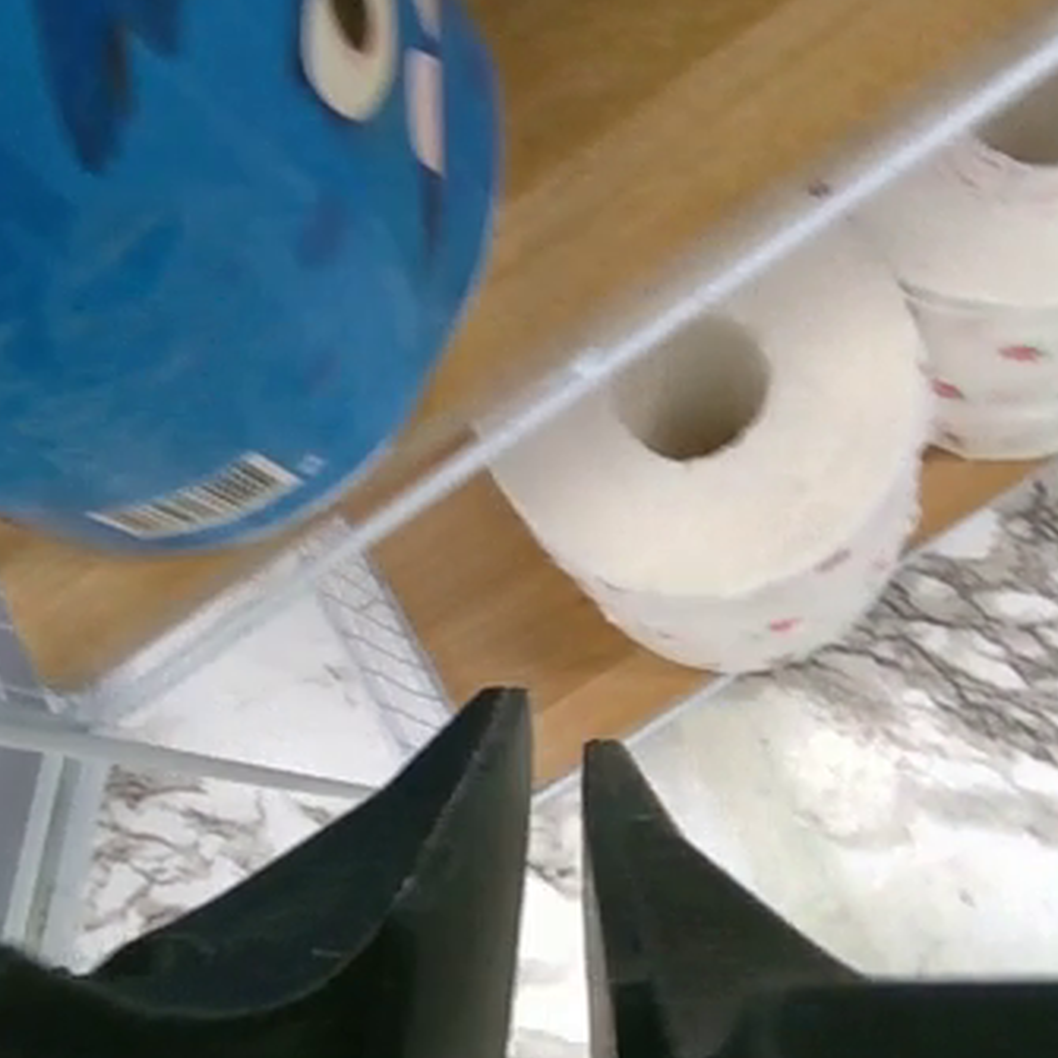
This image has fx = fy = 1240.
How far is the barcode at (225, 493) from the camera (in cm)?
16.7
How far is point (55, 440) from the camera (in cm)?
13.6
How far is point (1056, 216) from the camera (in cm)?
28.8
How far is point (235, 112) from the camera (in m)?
0.119
